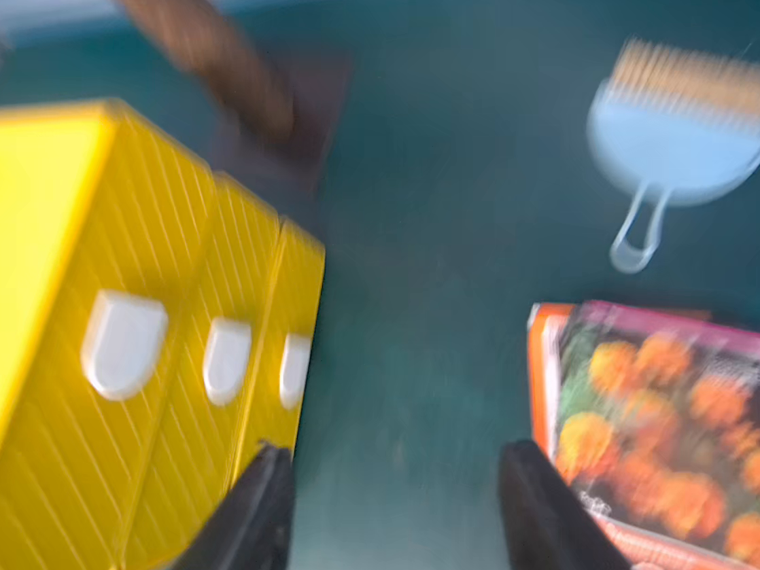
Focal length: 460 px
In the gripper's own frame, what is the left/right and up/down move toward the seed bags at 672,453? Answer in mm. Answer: right by 160 millimetres; down by 142 millimetres
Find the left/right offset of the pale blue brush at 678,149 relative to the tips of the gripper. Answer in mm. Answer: right by 212 millimetres
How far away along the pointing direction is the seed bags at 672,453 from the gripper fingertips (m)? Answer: 0.120 metres
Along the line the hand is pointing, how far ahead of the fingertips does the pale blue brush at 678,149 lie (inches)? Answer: 10.5 inches
